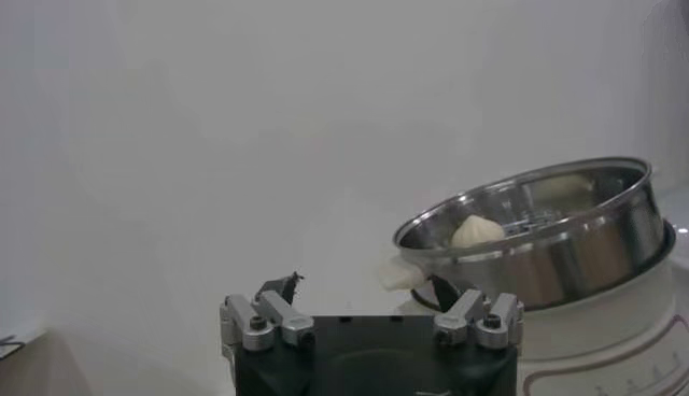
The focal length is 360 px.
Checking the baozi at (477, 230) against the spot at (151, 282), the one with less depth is the baozi at (477, 230).
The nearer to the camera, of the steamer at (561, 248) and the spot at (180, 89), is the steamer at (561, 248).
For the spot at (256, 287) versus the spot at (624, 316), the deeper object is the spot at (256, 287).
